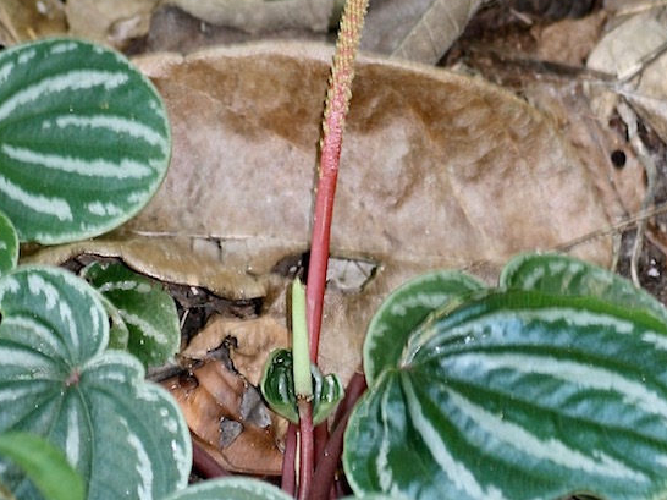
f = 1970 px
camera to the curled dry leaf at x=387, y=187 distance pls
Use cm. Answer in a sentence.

From where the picture was taken, the curled dry leaf at x=387, y=187 is about 37.9 centimeters away.

